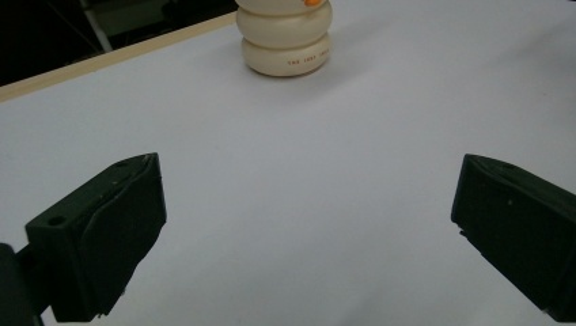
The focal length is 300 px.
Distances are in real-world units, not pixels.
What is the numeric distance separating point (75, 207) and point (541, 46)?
0.471m

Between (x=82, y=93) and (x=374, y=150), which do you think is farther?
(x=82, y=93)

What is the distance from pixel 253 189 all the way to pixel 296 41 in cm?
16.3

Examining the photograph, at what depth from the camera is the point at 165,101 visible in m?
0.304

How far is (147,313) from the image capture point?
0.159m

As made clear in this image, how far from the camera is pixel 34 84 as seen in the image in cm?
38.1

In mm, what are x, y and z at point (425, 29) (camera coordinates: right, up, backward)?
(186, 181, -395)

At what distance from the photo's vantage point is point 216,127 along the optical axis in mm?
269

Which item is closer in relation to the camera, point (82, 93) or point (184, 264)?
point (184, 264)

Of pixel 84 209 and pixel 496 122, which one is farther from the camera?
pixel 496 122

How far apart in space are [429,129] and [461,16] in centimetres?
27.3

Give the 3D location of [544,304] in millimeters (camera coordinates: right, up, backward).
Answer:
(57, -32, -66)

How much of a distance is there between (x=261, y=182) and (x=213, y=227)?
4.8cm

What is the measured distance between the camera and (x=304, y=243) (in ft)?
0.605

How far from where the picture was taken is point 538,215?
6.5cm

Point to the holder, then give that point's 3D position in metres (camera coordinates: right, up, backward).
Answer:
[285,40], at (-0.002, 0.121, -0.290)

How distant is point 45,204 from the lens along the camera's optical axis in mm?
215

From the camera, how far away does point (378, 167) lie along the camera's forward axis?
0.742ft
